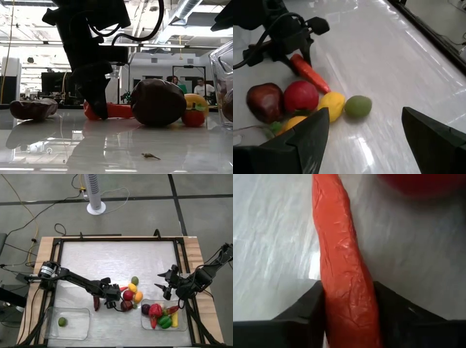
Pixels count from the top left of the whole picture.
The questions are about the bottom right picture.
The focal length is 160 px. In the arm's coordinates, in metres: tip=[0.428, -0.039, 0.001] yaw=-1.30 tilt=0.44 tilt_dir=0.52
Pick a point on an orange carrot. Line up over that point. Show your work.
Orange carrot: at (341, 256)
Where the gripper would land: (349, 289)
Gap right in the picture: about -0.005 m
Gap up in the picture: about 0.021 m
Picture right, in the arm's axes = (cos(yaw), sin(yaw)) = (cos(-1.30), sin(-1.30)) = (0.267, -0.964)
Picture up, in the arm's axes = (-sin(yaw), cos(yaw)) = (0.964, 0.267)
Move = gap right * picture right + gap up * picture up = -0.005 * (0.267, -0.964) + 0.021 * (0.964, 0.267) = (0.019, 0.010) m
Target = tip + move = (0.428, -0.039) + (0.019, 0.010) = (0.447, -0.029) m
Distance to move = sqrt(0.019^2 + 0.010^2) = 0.021 m
Lined up to begin with (within 0.02 m)? 0.021 >= 0.02, so no
